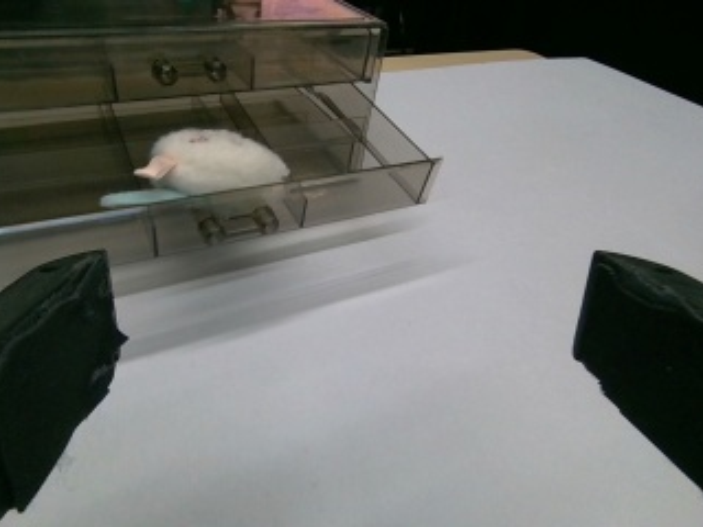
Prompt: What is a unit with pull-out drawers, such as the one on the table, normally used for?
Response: It is normally used for storing and organising small items.

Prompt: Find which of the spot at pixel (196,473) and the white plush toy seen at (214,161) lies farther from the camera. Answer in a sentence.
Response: Ranking the spot at pixel (196,473) and the white plush toy seen at (214,161) by depth, the farther comes out as the white plush toy seen at (214,161).

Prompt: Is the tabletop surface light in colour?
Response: Yes, it is.

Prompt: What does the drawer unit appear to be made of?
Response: Transparent tinted plastic

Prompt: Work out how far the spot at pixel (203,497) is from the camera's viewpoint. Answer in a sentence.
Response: In camera coordinates, the spot at pixel (203,497) has a depth of 16.1 cm.

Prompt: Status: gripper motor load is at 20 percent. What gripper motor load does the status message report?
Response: 20 percent

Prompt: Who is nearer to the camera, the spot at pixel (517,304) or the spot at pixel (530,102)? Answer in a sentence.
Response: In the depth comparison of the spot at pixel (517,304) and the spot at pixel (530,102), the closer one is the spot at pixel (517,304).

